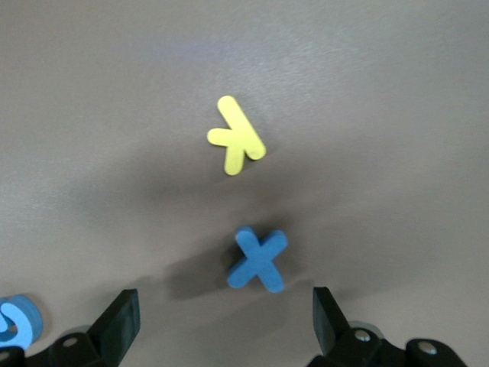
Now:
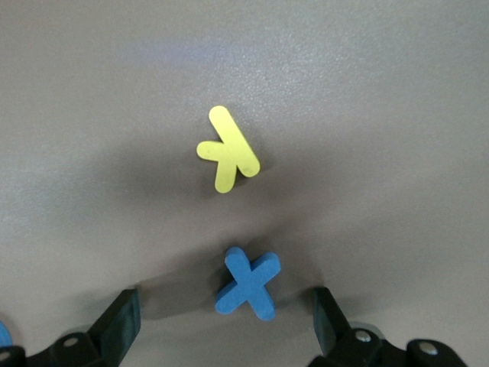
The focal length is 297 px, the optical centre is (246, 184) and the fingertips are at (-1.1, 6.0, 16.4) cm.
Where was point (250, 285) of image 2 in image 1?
[259, 259]
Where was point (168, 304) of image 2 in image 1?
[182, 284]
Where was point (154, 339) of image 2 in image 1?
[168, 322]
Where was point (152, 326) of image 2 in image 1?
[167, 307]
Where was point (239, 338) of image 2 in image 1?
[250, 311]
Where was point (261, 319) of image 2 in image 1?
[270, 292]
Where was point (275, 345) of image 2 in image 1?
[284, 316]
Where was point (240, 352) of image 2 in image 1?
[251, 324]
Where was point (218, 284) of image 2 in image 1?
[230, 261]
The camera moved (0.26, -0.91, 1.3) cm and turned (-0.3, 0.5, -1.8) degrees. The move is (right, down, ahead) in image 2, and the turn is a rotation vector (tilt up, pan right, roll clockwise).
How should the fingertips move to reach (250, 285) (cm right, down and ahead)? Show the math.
In image 1: (259, 259)
Lens distortion: small
With the camera's turn undone = (259, 259) rotated by (0.3, -0.5, 1.8) degrees = (254, 258)
Shift in y = 258 − 285 = -27 px
Pixels from centre = 258 − 184 = 74 px
Depth = (focal length × move down − pixels from centre × move ahead) / shift = (297 × (-0.91) − 74 × 1.3) / (-27) = (-270.27 − 96.2) / (-27) = -366.47 / (-27) = 13.6 cm
Right of the camera = (x − centre x) × depth / focal length = (250 − 246) × 13.6 / 297 = 0.2 cm
Down from the camera = (y − centre y) × depth / focal length = (285 − 184) × 13.6 / 297 = 4.6 cm
From the fingertips = (right, down, depth) − fingertips = (0.2, 4.6, 13.6) − (-1.1, 6.0, 16.4) = (1.3, -1.4, -2.8) cm
Between the fingers? maybe
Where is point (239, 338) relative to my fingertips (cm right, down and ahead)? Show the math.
In image 1: (250, 311)
Lens distortion: small
With the camera's turn undone = (250, 311) rotated by (0.3, -0.5, 1.8) degrees = (243, 309)
Shift in y = 309 − 338 = -29 px
Pixels from centre = 309 − 184 = 125 px
Depth = (focal length × move down − pixels from centre × move ahead) / shift = (297 × (-0.91) − 125 × 1.3) / (-29) = (-270.27 − 162.5) / (-29) = -432.77 / (-29) = 14.9 cm
Right of the camera = (x − centre x) × depth / focal length = (239 − 246) × 14.9 / 297 = -0.4 cm
Down from the camera = (y − centre y) × depth / focal length = (338 − 184) × 14.9 / 297 = 7.7 cm
From the fingertips = (right, down, depth) − fingertips = (-0.4, 7.7, 14.9) − (-1.1, 6.0, 16.4) = (0.7, 1.7, -1.5) cm
Between the fingers? maybe
